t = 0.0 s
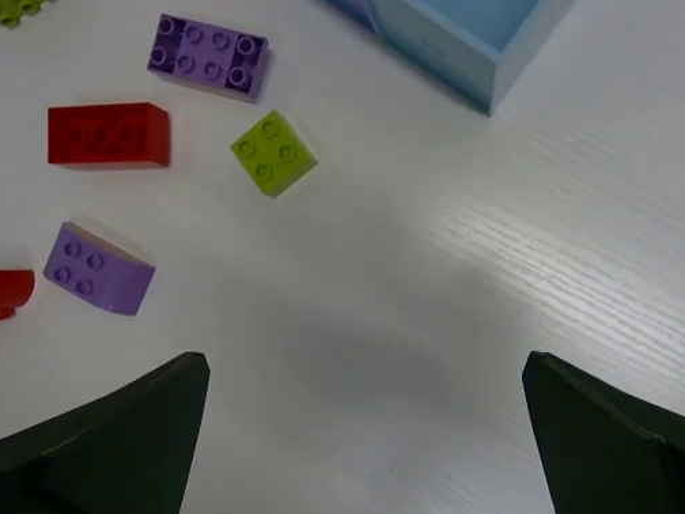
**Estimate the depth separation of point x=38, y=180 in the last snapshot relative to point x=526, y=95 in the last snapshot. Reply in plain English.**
Seen from the camera, point x=38, y=180 in the last snapshot lies further off than point x=526, y=95 in the last snapshot by about 6.9 cm.

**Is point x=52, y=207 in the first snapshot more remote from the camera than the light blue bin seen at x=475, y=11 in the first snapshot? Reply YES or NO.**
YES

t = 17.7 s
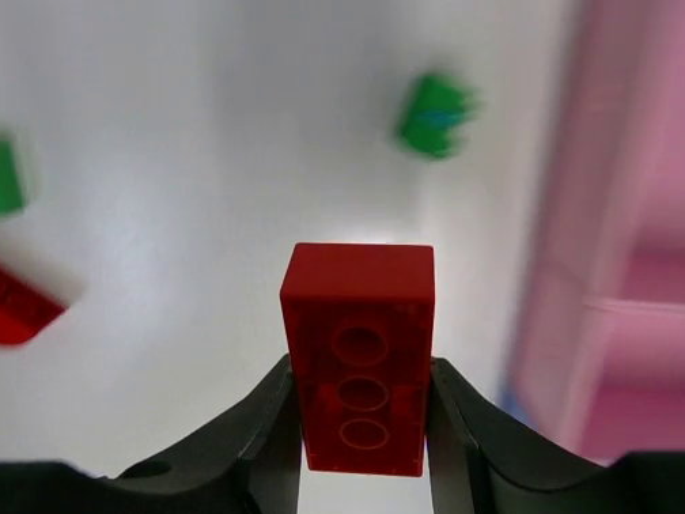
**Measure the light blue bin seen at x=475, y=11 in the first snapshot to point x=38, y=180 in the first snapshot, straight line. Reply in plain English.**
A straight line from the light blue bin seen at x=475, y=11 in the first snapshot to point x=38, y=180 in the first snapshot would be 27.3 cm long.

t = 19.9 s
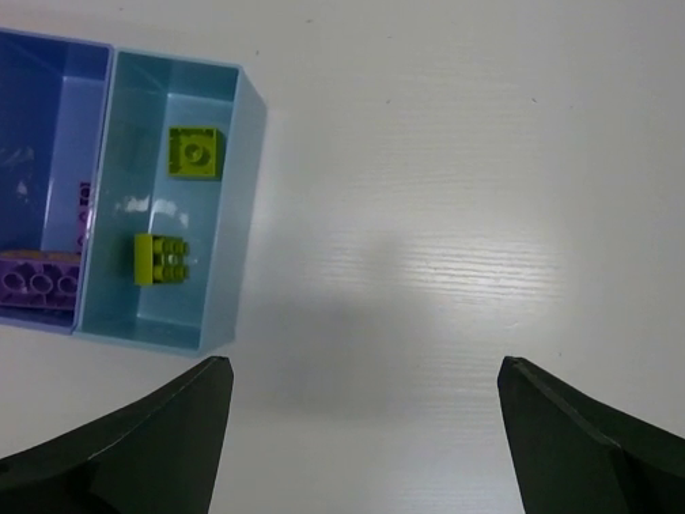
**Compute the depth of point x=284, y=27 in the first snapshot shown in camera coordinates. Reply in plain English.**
The distance from the camera to point x=284, y=27 in the first snapshot shown is 30.3 cm.

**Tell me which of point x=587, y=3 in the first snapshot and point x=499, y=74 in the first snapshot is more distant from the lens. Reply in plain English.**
Of the pair point x=587, y=3 in the first snapshot and point x=499, y=74 in the first snapshot, the one farther out is point x=587, y=3 in the first snapshot.

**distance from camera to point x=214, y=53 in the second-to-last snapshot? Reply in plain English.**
Point x=214, y=53 in the second-to-last snapshot lies at roughly 23.4 cm from the camera.

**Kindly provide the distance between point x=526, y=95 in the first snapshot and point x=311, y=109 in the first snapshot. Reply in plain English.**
The distance of point x=526, y=95 in the first snapshot from point x=311, y=109 in the first snapshot is about 11.3 cm.

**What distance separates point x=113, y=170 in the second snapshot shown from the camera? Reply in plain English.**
The range from the camera to point x=113, y=170 in the second snapshot shown is 25.0 cm.

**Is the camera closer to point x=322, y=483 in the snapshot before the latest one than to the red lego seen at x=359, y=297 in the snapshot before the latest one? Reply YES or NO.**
NO

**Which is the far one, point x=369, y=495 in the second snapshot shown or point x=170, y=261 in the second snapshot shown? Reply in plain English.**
Between point x=170, y=261 in the second snapshot shown and point x=369, y=495 in the second snapshot shown, the one that lies farther from the camera is point x=369, y=495 in the second snapshot shown.

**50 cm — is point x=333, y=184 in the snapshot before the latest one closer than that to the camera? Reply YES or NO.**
YES

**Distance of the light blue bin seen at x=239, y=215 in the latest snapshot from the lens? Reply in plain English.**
The range from the camera to the light blue bin seen at x=239, y=215 in the latest snapshot is 34.7 cm.

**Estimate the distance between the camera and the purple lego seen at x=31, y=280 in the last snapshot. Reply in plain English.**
Along the camera's viewing axis, the purple lego seen at x=31, y=280 in the last snapshot is 34.0 cm out.

